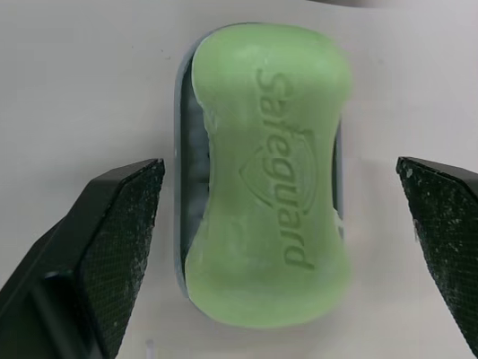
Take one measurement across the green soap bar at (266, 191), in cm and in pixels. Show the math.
Actual span ≈ 8.2 cm
Edges: (266, 327), (267, 24)
Apparent span = sqrt((267 - 266)^2 + (327 - 24)^2) = 303 px
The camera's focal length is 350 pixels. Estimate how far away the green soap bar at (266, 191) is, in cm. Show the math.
Distance from the camera = focal length * actual span / apparent span = 350 * 8.2 / 303 = 9.5 cm
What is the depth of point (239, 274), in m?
0.088
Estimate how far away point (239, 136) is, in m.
0.092
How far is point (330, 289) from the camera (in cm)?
9.4
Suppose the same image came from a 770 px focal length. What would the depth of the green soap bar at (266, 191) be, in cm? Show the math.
Distance from the camera = focal length * actual span / apparent span = 770 * 8.2 / 303 = 20.8 cm
